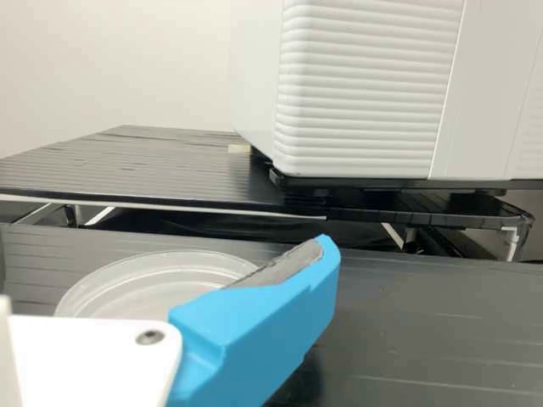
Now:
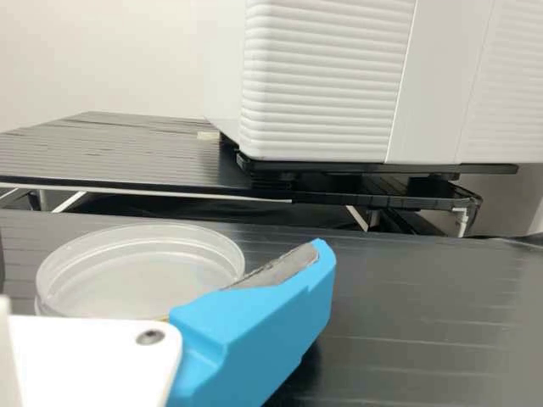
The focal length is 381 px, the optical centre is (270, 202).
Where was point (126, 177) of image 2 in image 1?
[159, 192]
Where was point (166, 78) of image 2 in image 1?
[198, 92]
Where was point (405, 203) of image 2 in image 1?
[449, 221]
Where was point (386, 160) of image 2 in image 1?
[429, 176]
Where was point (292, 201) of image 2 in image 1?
[326, 218]
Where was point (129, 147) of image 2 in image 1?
[161, 161]
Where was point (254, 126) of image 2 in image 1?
[288, 141]
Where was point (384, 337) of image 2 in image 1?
[439, 380]
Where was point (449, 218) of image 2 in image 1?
[497, 238]
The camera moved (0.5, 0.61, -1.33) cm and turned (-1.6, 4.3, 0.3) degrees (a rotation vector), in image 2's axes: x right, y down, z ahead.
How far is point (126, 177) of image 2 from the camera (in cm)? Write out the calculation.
In image 1: (159, 192)
Lens distortion: small
With the camera's turn undone = (159, 192) rotated by (1.6, -4.3, -0.3) degrees = (127, 182)
Disparity in y = 182 - 177 = 5 px, too small to triangulate
Depth by eye ≈ 41.0 cm
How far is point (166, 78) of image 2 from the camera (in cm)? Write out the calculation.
In image 1: (198, 92)
Lens distortion: small
With the camera's turn undone = (198, 92) rotated by (1.6, -4.3, -0.3) degrees = (167, 79)
Disparity in x = 167 - 166 = 1 px, too small to triangulate
Depth by eye ≈ 95.6 cm
